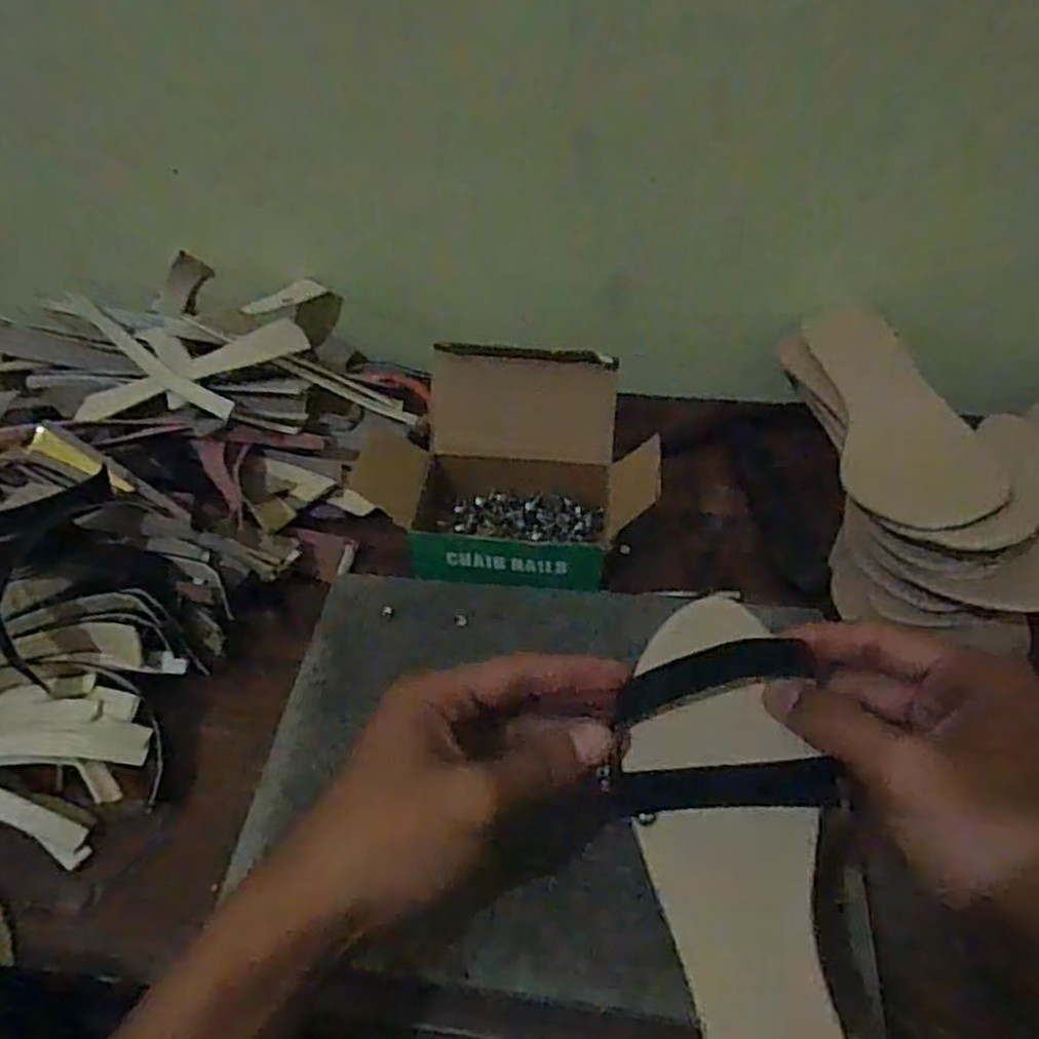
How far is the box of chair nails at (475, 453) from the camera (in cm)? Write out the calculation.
Endpoints: (348, 478), (661, 478)
Real size ≈ 19.7 cm
Size in the image = 661 - 348 = 313 px
Focal length ≈ 800 px
Distance = focal length · real size / size in the image = 800 · 19.7 / 313 = 50.4 cm
